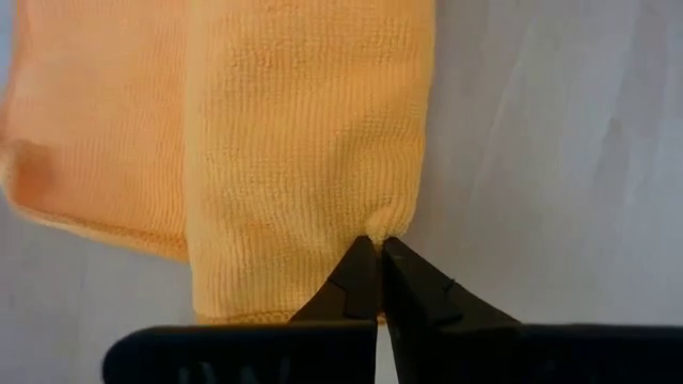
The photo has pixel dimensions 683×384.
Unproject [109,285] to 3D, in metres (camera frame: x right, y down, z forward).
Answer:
(-0.100, 0.038, 0.145)

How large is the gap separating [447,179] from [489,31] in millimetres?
54

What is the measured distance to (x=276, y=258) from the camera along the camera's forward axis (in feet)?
0.377

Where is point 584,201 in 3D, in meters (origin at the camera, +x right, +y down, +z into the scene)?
(0.083, 0.002, 0.118)

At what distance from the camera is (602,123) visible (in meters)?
0.116

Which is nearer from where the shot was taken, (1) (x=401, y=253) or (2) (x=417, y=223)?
(1) (x=401, y=253)

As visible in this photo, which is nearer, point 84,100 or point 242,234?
point 242,234

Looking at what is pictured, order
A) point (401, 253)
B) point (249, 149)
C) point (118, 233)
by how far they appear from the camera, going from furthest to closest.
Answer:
1. point (118, 233)
2. point (249, 149)
3. point (401, 253)

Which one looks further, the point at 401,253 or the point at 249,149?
the point at 249,149

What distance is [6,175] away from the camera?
0.460 ft

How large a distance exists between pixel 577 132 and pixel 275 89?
0.337 feet

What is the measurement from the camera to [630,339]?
0.034 m

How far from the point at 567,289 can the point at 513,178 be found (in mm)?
43

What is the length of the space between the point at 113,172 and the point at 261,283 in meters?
0.080

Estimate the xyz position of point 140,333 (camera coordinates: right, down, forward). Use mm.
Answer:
(-21, 14, 35)

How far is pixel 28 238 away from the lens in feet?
0.492

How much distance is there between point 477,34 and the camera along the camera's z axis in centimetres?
12.0

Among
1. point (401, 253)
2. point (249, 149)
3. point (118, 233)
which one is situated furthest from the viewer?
point (118, 233)

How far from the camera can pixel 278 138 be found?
0.110 meters

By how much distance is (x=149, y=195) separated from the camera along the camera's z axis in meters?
0.138

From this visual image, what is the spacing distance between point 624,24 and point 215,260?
157 millimetres

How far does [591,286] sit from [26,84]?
9.17 inches

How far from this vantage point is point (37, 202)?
143 mm
